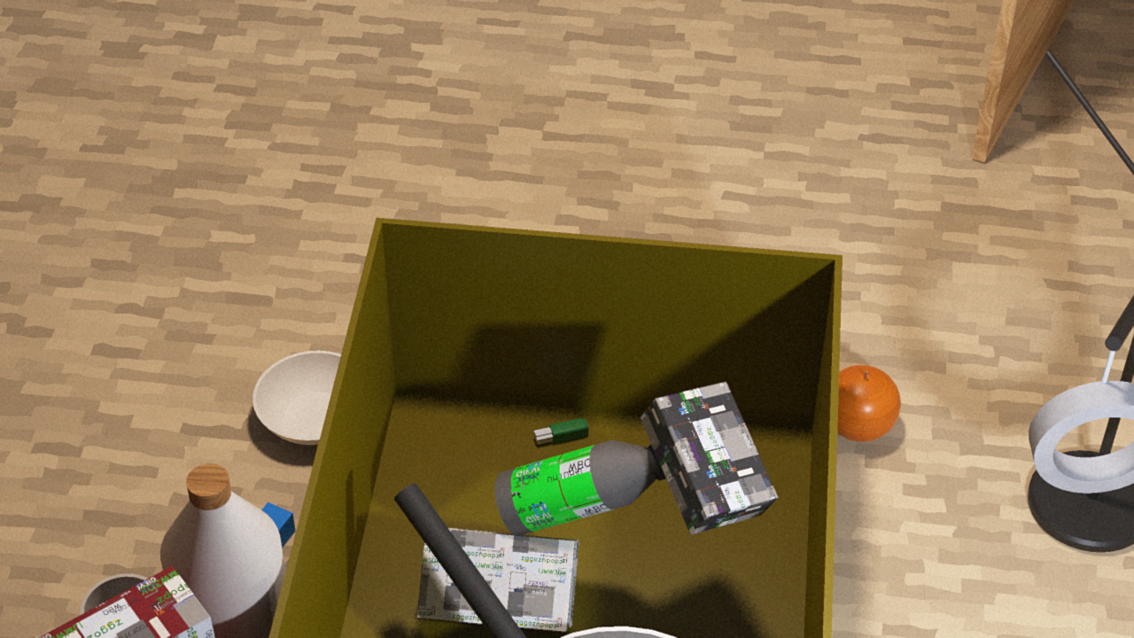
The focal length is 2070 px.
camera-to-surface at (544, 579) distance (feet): 5.6
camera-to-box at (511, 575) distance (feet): 5.6
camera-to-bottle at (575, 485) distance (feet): 5.5
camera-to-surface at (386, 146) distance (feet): 7.1
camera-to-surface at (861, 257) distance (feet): 6.8
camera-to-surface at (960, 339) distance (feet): 6.5
